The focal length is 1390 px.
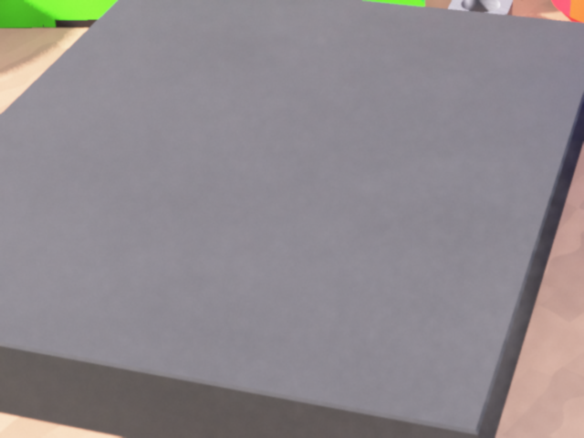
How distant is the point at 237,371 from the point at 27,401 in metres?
0.07

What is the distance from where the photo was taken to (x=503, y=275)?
410 millimetres

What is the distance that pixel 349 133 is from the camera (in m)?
0.48

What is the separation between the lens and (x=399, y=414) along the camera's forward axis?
0.36 m

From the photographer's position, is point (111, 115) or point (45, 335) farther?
point (111, 115)

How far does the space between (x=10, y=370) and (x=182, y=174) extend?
10.0 cm

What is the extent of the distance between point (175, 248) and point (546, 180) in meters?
0.12

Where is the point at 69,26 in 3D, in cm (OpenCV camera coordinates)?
(-10.0, -8.7, 62.9)

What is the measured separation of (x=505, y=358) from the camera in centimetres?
38.5

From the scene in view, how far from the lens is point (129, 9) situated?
1.900ft

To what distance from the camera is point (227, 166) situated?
0.47m

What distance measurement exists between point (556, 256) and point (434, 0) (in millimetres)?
212

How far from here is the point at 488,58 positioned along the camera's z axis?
530mm

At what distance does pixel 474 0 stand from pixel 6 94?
0.21m

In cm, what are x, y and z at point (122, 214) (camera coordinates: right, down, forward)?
(-5.4, -0.1, 44.5)

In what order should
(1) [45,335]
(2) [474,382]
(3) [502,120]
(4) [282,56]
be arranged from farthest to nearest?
(4) [282,56] → (3) [502,120] → (1) [45,335] → (2) [474,382]

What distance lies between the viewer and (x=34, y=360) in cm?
38.9

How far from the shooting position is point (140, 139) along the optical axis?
0.49 meters

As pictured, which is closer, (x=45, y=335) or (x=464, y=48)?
(x=45, y=335)

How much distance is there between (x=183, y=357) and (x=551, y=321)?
122 millimetres

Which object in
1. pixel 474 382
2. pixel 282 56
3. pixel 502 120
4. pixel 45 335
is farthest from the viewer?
pixel 282 56

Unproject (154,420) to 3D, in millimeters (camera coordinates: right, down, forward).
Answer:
(-38, 56, 387)
